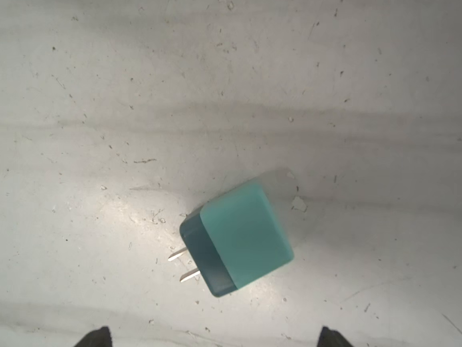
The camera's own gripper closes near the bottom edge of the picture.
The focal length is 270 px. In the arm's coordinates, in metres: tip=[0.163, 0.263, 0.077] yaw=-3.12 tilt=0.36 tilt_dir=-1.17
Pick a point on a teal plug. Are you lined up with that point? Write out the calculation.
Teal plug: pixel (236, 240)
Going straight down, the gripper lands at: (226, 293)
Offset right in the image ≈ 0.005 m
Offset up in the image ≈ 0.025 m
Image right, in the arm's axes = (cos(yaw), sin(yaw)) = (cos(-3.12), sin(-3.12)) = (-1.000, -0.022)
Image up, in the arm's axes = (-sin(yaw), cos(yaw)) = (0.022, -1.000)
Move = offset right × image right + offset up × image up = 0.005 × (-1.000, -0.022) + 0.025 × (0.022, -1.000) = (-0.004, -0.025) m
Target = tip + move = (0.163, 0.263) + (-0.004, -0.025) = (0.159, 0.238) m
Distance to move = √((-0.004)² + (-0.025)²) = 0.025 m
Lined up (within 0.02 m)? 0.025 ≥ 0.02, so no
